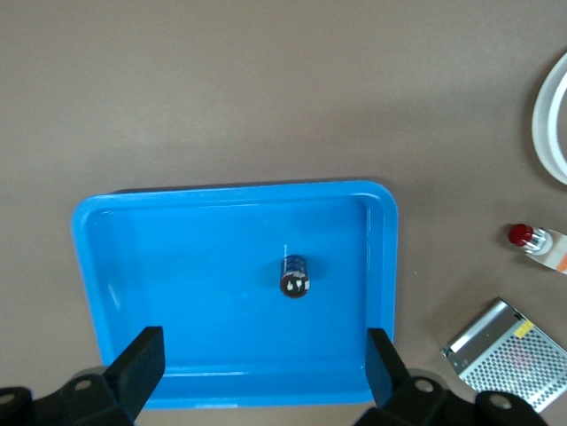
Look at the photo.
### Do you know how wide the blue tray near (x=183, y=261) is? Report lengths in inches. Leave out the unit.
13.1

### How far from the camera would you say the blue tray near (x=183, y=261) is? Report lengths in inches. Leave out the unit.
15.1

